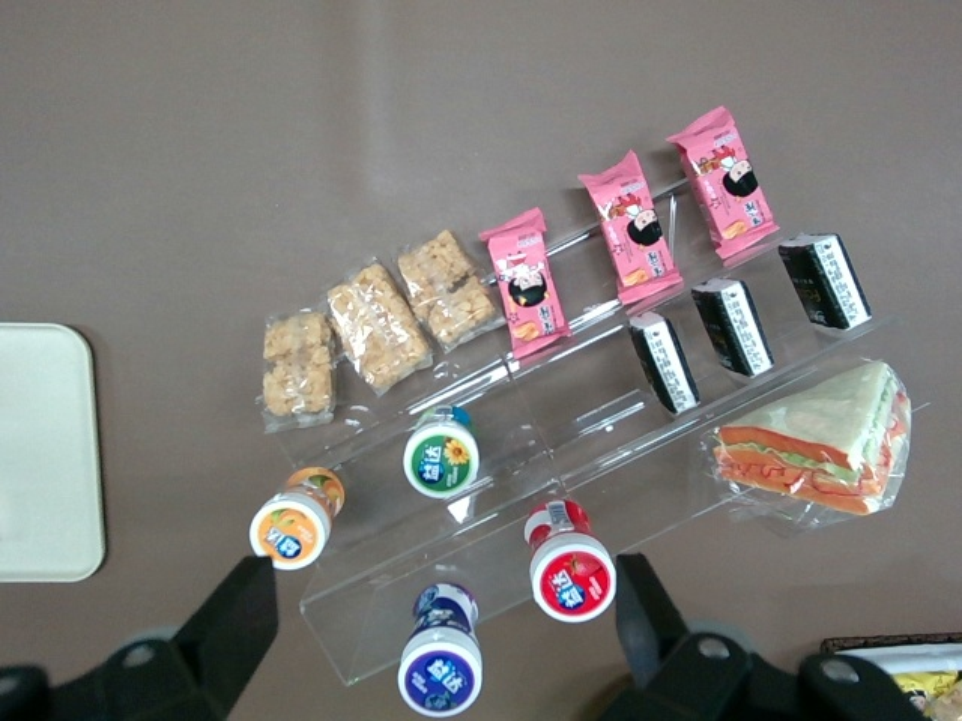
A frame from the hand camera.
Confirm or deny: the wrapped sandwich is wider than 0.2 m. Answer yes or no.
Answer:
No.
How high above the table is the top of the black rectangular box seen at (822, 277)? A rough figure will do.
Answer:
Approximately 0.14 m.
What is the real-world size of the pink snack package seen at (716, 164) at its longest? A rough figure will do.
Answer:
Approximately 0.12 m.
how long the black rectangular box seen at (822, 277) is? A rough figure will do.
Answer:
Approximately 0.08 m.
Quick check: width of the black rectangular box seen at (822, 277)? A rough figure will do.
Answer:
Approximately 0.05 m.
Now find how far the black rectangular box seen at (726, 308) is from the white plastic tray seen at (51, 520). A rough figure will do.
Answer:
Approximately 0.68 m.
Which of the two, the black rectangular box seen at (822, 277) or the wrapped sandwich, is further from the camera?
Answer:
The black rectangular box.
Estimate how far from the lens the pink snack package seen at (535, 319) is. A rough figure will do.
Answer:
Approximately 0.51 m.
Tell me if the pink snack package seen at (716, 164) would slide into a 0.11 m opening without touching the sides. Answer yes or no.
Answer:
Yes.
